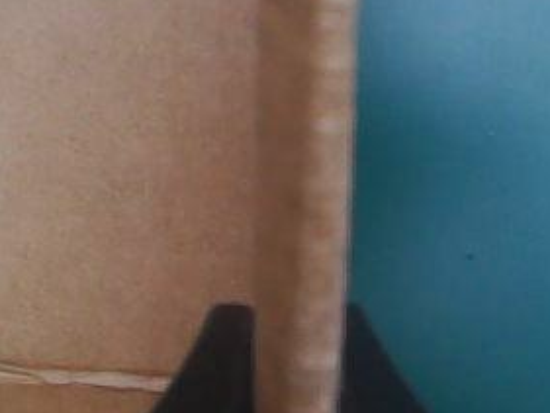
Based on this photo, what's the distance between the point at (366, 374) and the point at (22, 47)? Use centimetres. around 10.1 centimetres
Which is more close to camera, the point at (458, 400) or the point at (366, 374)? the point at (366, 374)
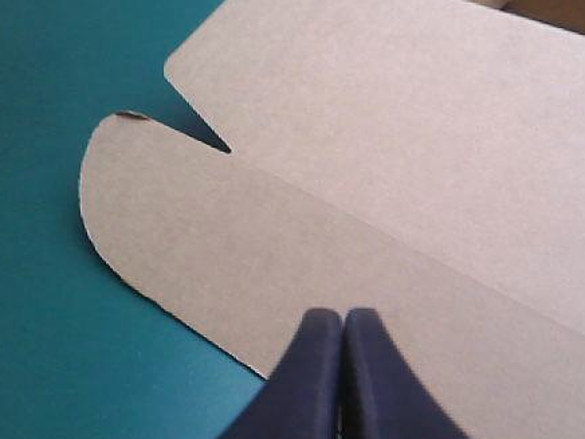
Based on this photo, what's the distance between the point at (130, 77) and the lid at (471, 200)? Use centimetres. around 30.7 centimetres
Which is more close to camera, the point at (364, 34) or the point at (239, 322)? the point at (239, 322)
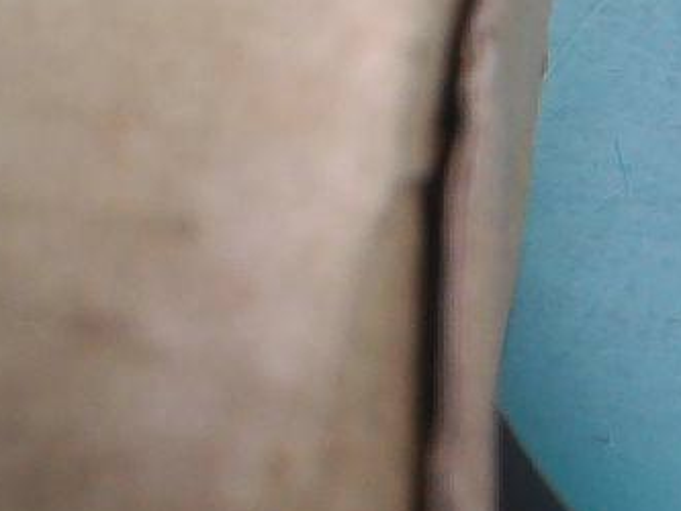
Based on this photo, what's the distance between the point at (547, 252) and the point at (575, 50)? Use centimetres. around 5.0 centimetres
